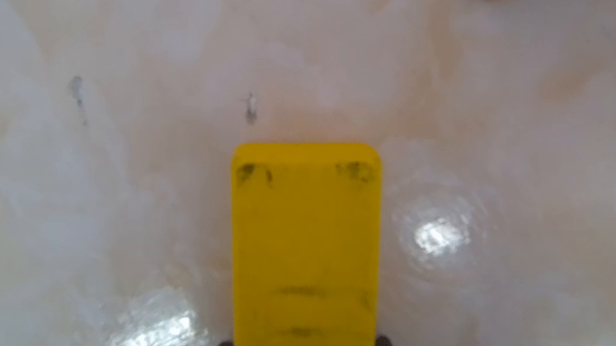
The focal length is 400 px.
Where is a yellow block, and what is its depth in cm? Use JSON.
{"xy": [303, 190], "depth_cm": 7.5}
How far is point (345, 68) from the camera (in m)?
0.086
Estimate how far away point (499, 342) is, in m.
0.098
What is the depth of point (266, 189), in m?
0.075
